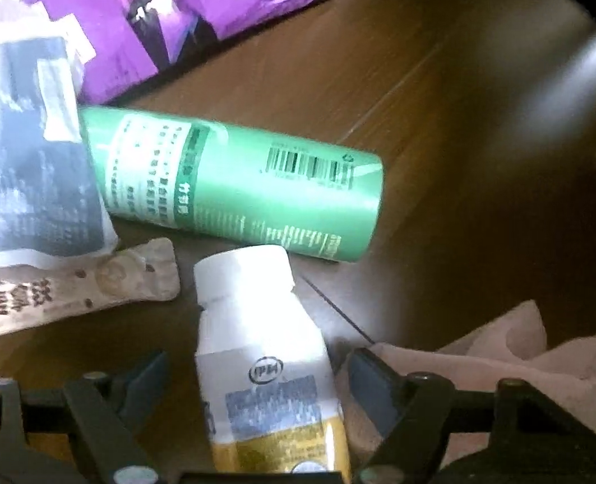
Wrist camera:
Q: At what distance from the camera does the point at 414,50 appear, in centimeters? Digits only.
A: 23.2
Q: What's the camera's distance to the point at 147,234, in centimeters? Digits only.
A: 18.7
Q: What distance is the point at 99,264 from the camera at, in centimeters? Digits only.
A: 17.6
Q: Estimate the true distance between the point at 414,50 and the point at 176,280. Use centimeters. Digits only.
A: 19.3
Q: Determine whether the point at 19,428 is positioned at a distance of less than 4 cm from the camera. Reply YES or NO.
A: NO.
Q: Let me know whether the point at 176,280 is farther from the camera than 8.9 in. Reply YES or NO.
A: NO.
